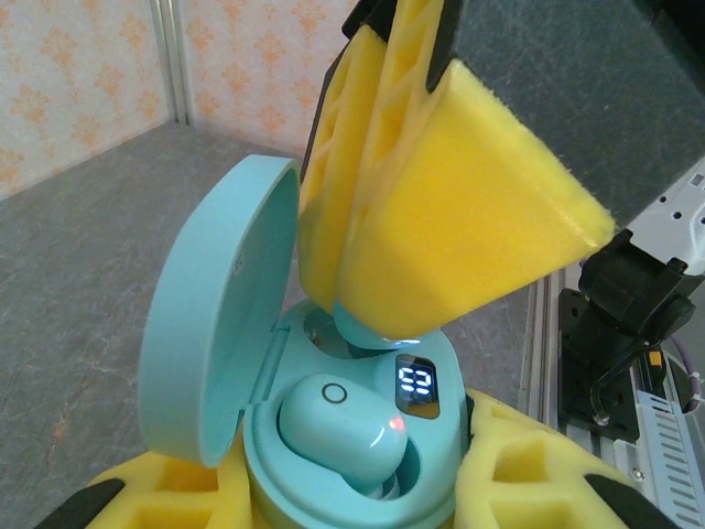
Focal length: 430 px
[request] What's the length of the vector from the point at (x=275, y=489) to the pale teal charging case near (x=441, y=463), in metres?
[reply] 0.026 m.
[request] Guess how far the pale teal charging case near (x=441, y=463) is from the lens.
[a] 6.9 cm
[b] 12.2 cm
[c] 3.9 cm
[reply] a
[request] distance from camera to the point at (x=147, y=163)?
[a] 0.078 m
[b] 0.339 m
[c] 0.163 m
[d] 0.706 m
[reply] d
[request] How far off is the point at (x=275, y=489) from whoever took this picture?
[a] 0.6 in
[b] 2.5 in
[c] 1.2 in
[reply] b
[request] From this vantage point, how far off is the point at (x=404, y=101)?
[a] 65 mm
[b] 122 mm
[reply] a
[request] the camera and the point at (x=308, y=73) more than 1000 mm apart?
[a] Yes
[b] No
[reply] b
